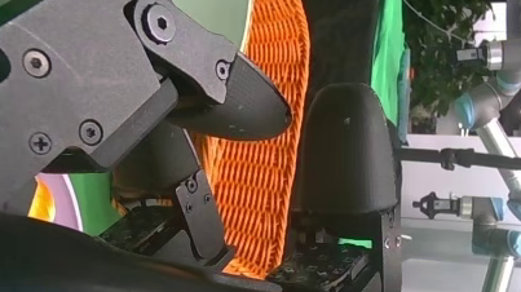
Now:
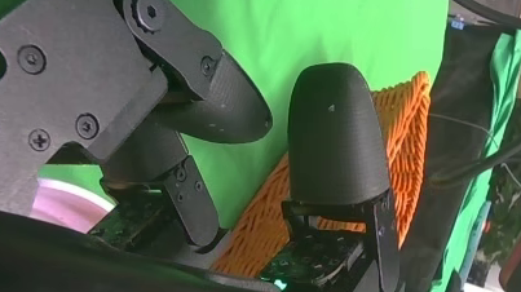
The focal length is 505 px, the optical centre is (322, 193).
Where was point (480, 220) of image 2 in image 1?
[403, 69]
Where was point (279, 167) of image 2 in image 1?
hidden
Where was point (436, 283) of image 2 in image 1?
hidden
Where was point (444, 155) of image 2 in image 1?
[344, 10]
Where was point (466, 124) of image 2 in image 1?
out of view
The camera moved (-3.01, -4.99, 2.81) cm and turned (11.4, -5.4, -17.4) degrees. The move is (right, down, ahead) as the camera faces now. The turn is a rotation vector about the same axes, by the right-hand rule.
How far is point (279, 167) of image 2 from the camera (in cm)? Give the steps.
Match in image 1: hidden, so can't triangulate
Estimated depth ≈ 40.2 cm
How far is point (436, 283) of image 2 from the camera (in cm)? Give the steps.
Match in image 1: hidden, so can't triangulate
Estimated depth ≈ 102.3 cm
